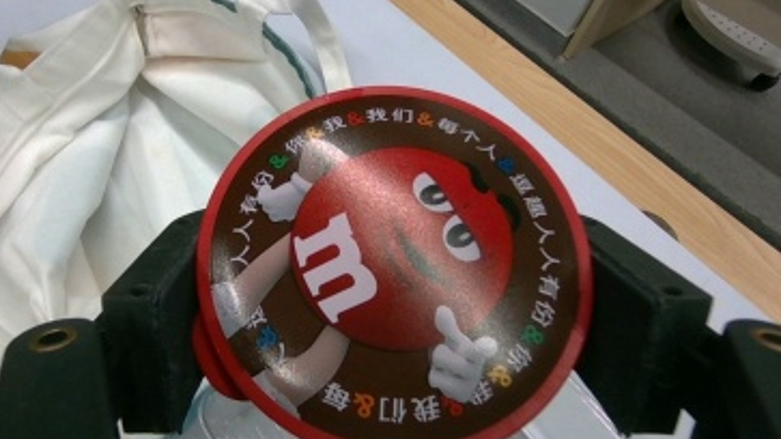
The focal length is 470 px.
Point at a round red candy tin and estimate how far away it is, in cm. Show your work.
Pixel: (394, 250)
Edge pixels: (199, 274), (588, 274)
Span in the image = 588 - 199 = 389 px
True span ≈ 6.6 cm
Distance = focal length * true span / span in the image = 470 * 6.6 / 389 = 8.0 cm
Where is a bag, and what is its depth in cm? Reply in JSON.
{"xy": [119, 104], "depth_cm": 36.7}
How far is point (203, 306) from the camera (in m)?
0.077
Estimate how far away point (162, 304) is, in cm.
6.7
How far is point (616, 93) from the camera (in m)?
1.373
